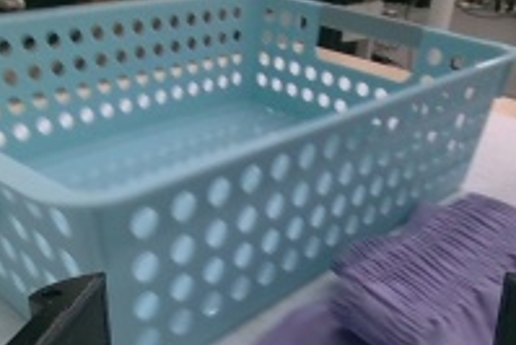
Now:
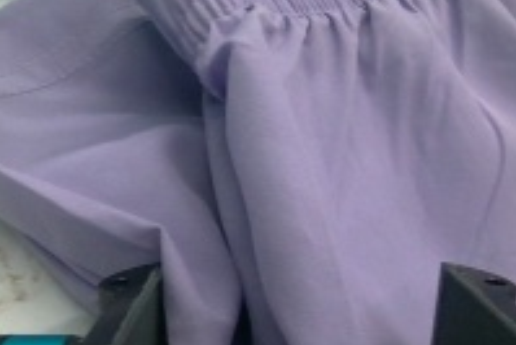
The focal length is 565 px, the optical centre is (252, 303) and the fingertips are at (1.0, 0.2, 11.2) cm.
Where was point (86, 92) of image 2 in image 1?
out of view
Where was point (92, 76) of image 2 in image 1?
out of view
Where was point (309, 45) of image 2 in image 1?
[461, 326]
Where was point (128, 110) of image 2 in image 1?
out of view
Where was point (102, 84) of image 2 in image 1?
out of view
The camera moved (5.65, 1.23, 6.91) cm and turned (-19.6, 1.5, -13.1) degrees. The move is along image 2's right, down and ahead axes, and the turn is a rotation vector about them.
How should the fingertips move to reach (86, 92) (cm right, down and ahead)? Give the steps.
Match in image 1: out of view, so can't triangulate
Depth by eye: about 11.8 cm
Right of the camera = (x - centre x) * depth / focal length = (86 - 252) * 11.8 / 565 = -3.5 cm
Down from the camera = (y - centre y) * depth / focal length = (92 - 303) * 11.8 / 565 = -4.4 cm
From the fingertips = (right, down, depth) - fingertips = (-3.5, -4.4, 11.8) - (1.0, 0.2, 11.2) = (-4.5, -4.6, 0.6) cm
Would closing now pinch that exact spot? no
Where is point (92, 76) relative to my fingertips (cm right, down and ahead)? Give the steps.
Match in image 1: out of view, so can't triangulate
Depth by eye: about 12.0 cm
Right of the camera = (x - centre x) * depth / focal length = (92 - 252) * 12.0 / 565 = -3.4 cm
Down from the camera = (y - centre y) * depth / focal length = (76 - 303) * 12.0 / 565 = -4.8 cm
From the fingertips = (right, down, depth) - fingertips = (-3.4, -4.8, 12.0) - (1.0, 0.2, 11.2) = (-4.4, -5.0, 0.8) cm
Would closing now pinch that exact spot? no
